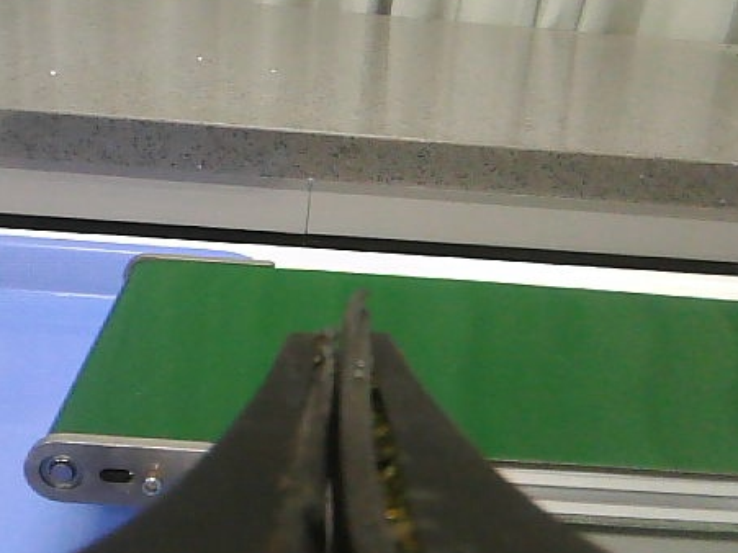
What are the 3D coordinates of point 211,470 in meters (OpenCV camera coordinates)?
(-0.015, 0.019, 0.079)

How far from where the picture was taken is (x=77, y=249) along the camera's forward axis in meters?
0.51

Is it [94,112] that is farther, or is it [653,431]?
[94,112]

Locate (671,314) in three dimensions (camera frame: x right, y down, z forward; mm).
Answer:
(161, 20, 439)

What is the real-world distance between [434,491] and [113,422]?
10.19 inches

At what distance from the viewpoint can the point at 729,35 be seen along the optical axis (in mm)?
1186

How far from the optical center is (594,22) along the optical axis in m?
1.17

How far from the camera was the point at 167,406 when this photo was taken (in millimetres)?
325

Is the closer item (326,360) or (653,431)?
(326,360)

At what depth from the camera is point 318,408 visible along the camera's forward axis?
0.10 m

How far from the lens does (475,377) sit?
36.9cm

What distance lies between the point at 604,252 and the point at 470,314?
0.28 metres

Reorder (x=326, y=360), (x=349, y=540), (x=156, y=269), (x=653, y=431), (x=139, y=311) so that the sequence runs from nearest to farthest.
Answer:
(x=349, y=540) < (x=326, y=360) < (x=653, y=431) < (x=139, y=311) < (x=156, y=269)

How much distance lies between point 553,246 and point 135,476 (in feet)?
1.41

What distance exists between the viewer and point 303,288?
0.42 m

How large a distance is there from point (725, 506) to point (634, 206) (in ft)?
1.11

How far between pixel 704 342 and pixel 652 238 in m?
0.25

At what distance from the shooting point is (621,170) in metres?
0.61

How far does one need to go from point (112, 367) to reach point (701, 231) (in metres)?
0.49

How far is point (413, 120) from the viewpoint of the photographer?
2.096 feet

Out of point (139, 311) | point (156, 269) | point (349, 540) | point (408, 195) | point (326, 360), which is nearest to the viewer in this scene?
point (349, 540)

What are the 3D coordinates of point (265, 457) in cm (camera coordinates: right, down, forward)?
(-1.0, 1.8, 8.3)

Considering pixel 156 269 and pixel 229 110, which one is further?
pixel 229 110
